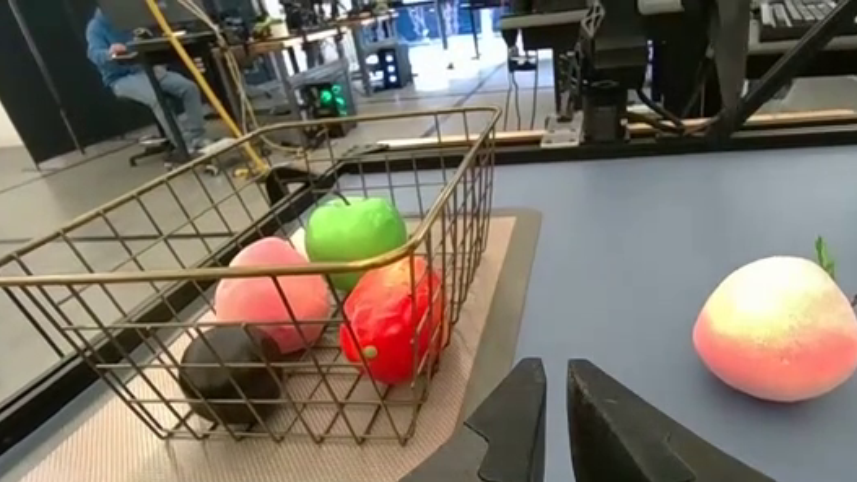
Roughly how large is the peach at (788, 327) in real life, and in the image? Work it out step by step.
Physical size ~ 7.5 cm
Endpoints: (716, 375), (841, 292)
Size in the image = sqrt((841 - 716)**2 + (375 - 292)**2) = 150 px
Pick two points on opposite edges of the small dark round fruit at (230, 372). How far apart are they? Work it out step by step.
Physical size ~ 5.8 cm
Endpoints: (230, 326), (230, 424)
Size in the image = 424 - 326 = 98 px
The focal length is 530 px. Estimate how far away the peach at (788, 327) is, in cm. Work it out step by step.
Depth = focal length * physical size / size in the image = 530 * 7.5 / 150 = 26.5 cm
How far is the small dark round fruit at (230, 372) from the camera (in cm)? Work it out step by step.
Depth = focal length * physical size / size in the image = 530 * 5.8 / 98 = 31.4 cm
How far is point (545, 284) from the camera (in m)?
0.438
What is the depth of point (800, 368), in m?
0.262
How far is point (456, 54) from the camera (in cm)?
512.3
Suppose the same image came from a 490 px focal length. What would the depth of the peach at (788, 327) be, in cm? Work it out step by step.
Depth = focal length * physical size / size in the image = 490 * 7.5 / 150 = 24.5 cm
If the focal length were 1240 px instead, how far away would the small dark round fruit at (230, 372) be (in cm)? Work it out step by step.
Depth = focal length * physical size / size in the image = 1240 * 5.8 / 98 = 73.4 cm
